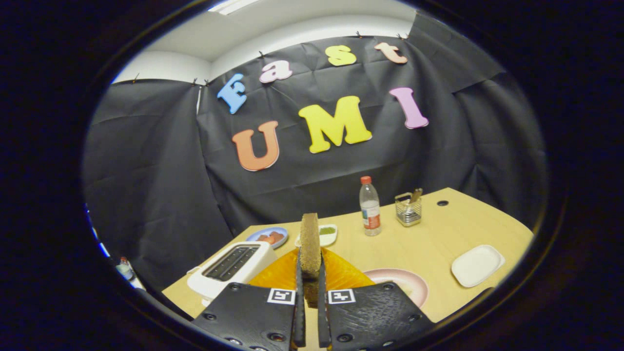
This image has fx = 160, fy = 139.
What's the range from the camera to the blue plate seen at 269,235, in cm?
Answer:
Approximately 66.2 centimetres.
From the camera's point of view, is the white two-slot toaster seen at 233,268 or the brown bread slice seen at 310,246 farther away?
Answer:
The more distant is the white two-slot toaster.
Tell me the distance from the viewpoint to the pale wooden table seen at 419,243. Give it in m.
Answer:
The depth is 0.352 metres.
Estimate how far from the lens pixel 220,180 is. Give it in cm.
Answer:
It's about 92.7 centimetres away.
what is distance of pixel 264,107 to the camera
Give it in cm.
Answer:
87.9 centimetres.
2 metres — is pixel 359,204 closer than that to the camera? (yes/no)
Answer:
Yes
